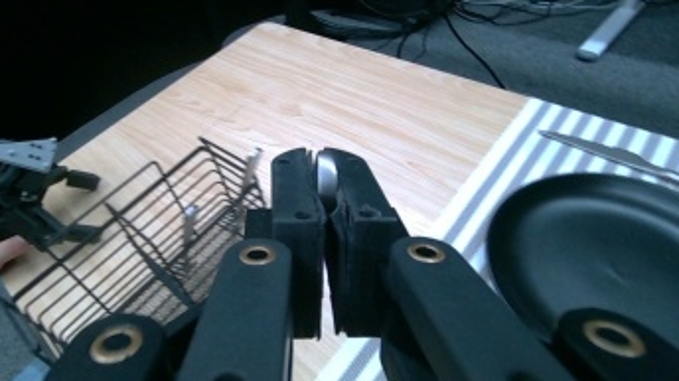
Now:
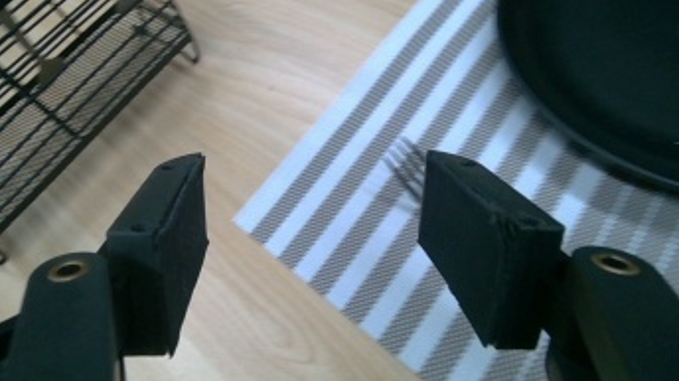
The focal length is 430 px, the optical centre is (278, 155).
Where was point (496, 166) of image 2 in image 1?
hidden
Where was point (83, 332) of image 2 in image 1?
on the gripper
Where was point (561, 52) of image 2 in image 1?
[531, 276]
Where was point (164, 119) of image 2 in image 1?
hidden
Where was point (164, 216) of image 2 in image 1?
on the gripper
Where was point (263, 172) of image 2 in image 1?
[330, 350]
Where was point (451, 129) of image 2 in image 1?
hidden
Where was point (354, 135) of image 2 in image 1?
hidden
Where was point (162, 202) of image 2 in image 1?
on the gripper
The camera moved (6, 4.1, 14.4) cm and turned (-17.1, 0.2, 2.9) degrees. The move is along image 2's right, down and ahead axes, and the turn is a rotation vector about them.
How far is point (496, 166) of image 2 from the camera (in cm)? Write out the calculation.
In image 1: hidden, so can't triangulate
Depth ≈ 23.8 cm
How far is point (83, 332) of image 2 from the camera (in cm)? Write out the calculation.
In image 1: it moves with the camera, so can't triangulate
Depth ≈ 5.4 cm
